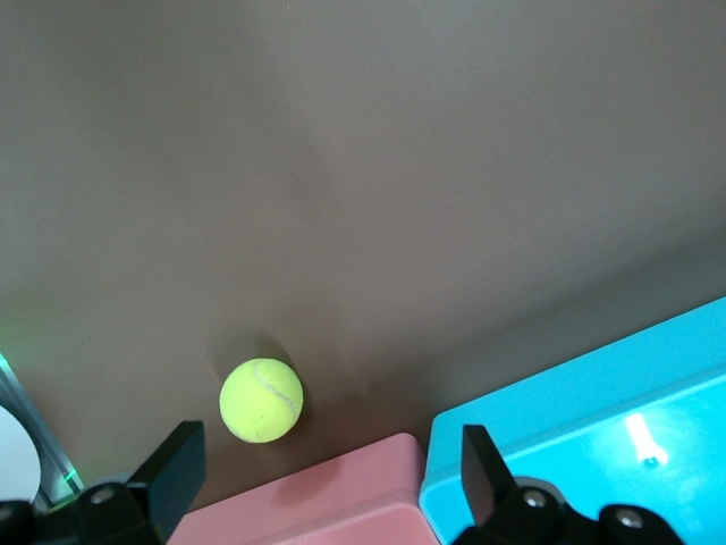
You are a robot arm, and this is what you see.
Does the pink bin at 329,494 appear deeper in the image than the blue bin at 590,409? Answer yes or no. yes
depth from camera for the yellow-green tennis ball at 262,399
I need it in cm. about 34.0 cm
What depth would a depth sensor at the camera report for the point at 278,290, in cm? about 36.6 cm
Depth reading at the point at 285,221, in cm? about 35.1 cm
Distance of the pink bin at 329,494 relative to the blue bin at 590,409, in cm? about 19.9 cm
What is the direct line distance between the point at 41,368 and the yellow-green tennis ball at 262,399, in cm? about 24.0 cm
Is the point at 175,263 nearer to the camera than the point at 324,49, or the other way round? the point at 324,49
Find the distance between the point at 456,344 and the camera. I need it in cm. about 35.8 cm
